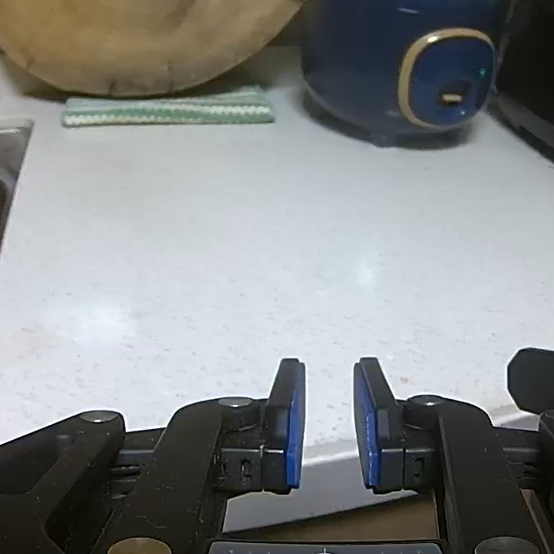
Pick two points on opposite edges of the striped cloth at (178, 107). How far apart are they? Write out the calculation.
True size ≈ 23.3 cm
Edge pixels: (63, 111), (270, 104)
Apparent size = √((270 - 63)² + (111 - 104)²) = 207 px
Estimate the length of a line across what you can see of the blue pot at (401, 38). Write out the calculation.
True size ≈ 20.0 cm
Edge pixels: (305, 25), (494, 46)
Apparent size = √((494 - 305)² + (46 - 25)²) = 190 px
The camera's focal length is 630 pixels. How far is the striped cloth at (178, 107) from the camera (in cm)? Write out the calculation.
Distance from the camera = focal length · true size / apparent size = 630 · 23.3 / 207 = 70.9 cm
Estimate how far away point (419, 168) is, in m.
0.634
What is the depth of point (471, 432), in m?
0.093
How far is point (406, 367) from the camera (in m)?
0.369
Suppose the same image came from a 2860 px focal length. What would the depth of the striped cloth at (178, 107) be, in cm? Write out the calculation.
Distance from the camera = focal length · true size / apparent size = 2860 · 23.3 / 207 = 321.9 cm
